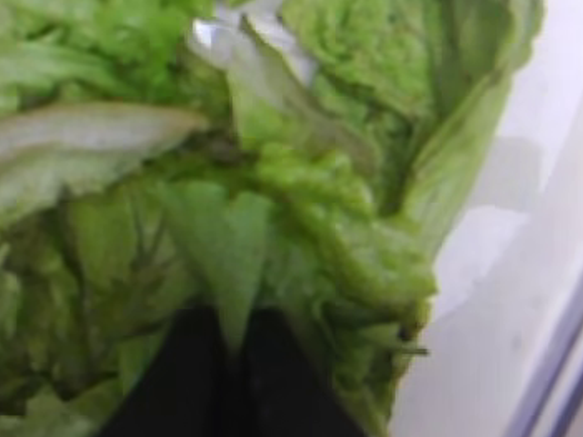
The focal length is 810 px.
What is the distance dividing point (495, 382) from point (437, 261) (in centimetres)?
2.6

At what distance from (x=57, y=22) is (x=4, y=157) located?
20 millimetres

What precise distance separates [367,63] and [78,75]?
0.042m

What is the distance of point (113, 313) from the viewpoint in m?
0.125

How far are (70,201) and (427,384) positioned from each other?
7.3 cm

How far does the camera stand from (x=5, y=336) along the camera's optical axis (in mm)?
122

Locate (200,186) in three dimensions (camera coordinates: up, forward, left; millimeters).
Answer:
(4, 112, 13)

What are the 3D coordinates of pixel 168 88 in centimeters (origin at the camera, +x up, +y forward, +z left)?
(1.8, 11.2, 1.7)

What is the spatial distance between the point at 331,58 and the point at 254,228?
29mm

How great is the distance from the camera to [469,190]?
0.123 meters

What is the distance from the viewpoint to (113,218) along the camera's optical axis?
11.8 centimetres

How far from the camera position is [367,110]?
0.404ft

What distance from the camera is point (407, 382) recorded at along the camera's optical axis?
0.491ft

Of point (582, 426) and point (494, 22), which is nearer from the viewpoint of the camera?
point (494, 22)

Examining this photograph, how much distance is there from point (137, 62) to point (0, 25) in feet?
0.066

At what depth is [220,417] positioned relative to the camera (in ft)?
0.333

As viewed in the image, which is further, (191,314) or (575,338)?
(575,338)

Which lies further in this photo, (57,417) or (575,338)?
(575,338)

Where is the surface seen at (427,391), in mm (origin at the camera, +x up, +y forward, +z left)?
(-31, 151, -24)

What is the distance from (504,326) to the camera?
14.6cm

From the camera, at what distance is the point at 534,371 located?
0.490 ft
